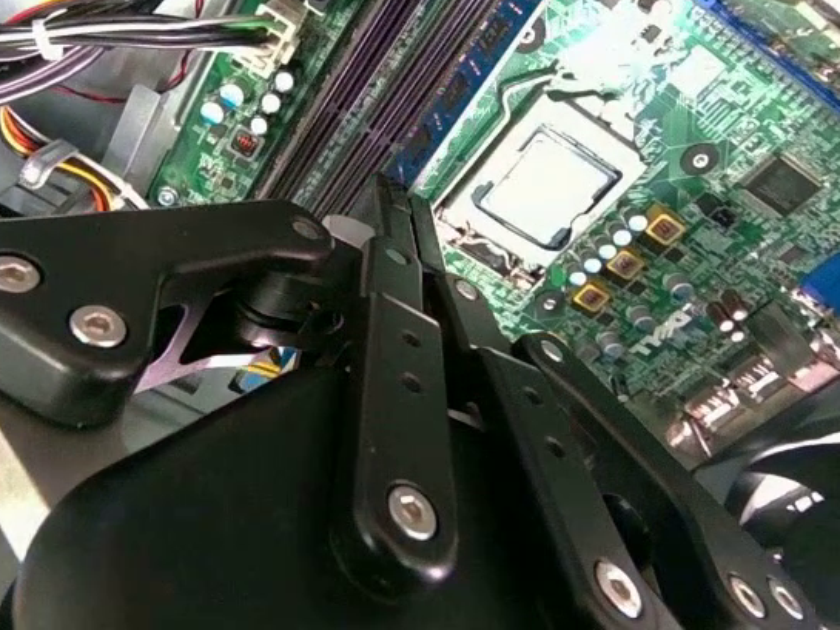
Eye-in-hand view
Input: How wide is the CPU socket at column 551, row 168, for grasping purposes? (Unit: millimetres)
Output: I'd estimate 48 mm.
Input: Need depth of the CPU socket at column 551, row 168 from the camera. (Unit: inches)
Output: I'd estimate 8.1 in.
